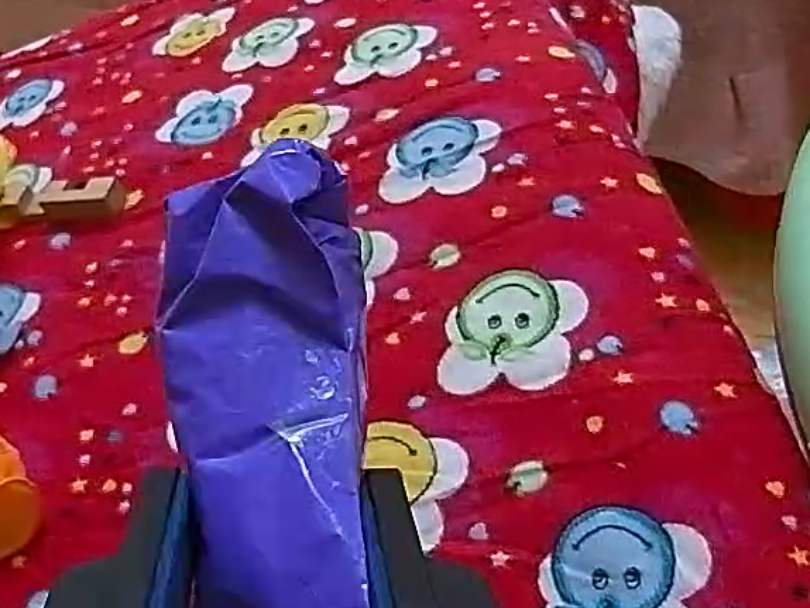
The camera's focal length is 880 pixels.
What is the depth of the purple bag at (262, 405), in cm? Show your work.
Physical size ≈ 2.8 cm
Edges: (168, 408), (362, 402)
Size in pixels = √((362 - 168)² + (408 - 402)²) = 194 px
Distance from the camera = focal length · physical size / size in pixels = 880 · 2.8 / 194 = 12.7 cm
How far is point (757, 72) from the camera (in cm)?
67.2
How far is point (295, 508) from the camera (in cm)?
11.4
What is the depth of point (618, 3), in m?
0.441
